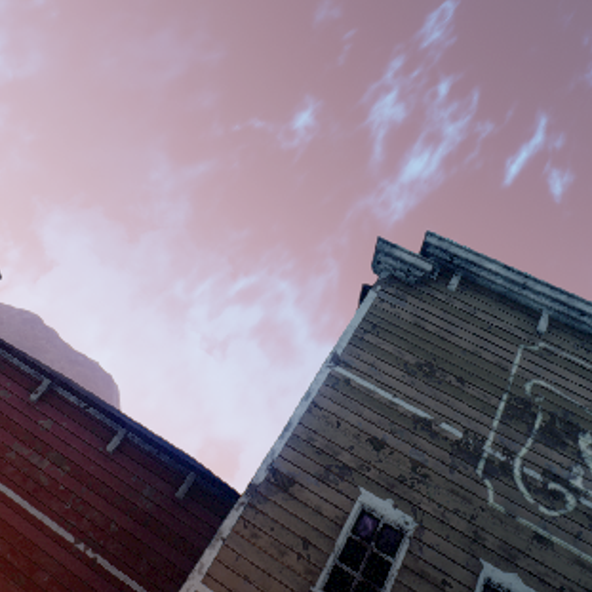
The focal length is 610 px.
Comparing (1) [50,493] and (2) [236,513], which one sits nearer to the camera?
(2) [236,513]

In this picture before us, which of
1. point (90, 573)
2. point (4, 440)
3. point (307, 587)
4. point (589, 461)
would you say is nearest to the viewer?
point (307, 587)

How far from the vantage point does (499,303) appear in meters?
12.7

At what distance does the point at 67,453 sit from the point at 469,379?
322 inches

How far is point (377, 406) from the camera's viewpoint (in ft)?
36.5

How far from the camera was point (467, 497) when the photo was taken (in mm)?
10292

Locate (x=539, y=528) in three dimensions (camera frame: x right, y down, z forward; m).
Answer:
(3.81, 3.47, 10.06)

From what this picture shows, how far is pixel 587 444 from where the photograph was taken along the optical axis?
10.9 m

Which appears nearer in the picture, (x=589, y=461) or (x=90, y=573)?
(x=589, y=461)

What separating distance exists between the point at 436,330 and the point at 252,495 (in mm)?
4649

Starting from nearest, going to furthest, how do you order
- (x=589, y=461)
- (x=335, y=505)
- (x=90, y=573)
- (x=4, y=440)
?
(x=335, y=505)
(x=589, y=461)
(x=90, y=573)
(x=4, y=440)

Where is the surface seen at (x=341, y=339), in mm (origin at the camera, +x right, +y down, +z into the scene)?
(914, 734, 11879)

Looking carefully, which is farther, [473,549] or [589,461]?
[589,461]

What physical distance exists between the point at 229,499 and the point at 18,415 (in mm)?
4844

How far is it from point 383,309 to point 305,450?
3280 millimetres

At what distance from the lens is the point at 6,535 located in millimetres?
12446

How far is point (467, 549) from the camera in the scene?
983 cm

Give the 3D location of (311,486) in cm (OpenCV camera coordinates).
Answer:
(29, 286, 1024)

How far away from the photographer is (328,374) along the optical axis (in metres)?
11.4

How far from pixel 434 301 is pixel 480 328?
3.37 ft

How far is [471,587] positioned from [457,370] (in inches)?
139

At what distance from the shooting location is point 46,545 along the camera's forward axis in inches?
488

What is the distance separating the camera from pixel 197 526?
12716 mm
